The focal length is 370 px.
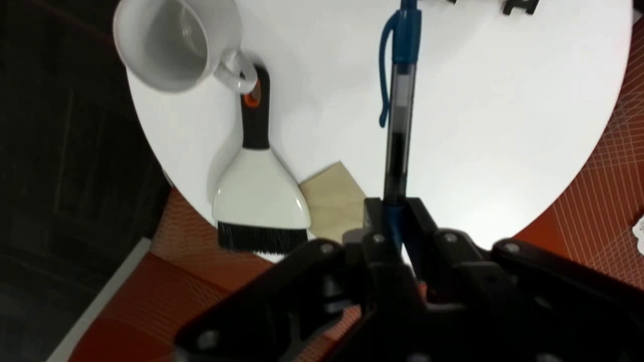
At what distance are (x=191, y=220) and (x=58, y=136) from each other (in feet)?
2.75

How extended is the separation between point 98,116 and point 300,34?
112.2 cm

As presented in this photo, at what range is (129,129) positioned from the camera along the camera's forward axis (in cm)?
128.7

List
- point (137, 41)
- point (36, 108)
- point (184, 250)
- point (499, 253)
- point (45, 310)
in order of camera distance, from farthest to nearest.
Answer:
1. point (45, 310)
2. point (36, 108)
3. point (184, 250)
4. point (137, 41)
5. point (499, 253)

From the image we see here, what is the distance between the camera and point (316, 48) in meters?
0.44

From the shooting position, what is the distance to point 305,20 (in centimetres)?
42.3

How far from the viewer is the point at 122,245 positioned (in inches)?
61.75

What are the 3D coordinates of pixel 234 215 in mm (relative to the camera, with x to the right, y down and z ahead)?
(-135, 50, 552)

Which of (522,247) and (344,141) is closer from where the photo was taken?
(522,247)

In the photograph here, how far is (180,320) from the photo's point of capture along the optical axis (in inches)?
33.35

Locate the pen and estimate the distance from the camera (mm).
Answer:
(400, 120), 153 mm

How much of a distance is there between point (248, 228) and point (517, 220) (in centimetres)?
39.7

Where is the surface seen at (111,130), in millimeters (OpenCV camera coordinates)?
(-745, -182, 1294)

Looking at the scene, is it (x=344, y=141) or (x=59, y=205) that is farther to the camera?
(x=59, y=205)

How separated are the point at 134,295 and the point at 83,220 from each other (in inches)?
33.82

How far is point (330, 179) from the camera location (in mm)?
524

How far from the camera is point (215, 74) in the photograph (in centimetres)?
39.1

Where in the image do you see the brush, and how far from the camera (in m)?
[261, 190], 0.525 m

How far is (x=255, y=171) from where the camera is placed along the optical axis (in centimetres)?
51.2
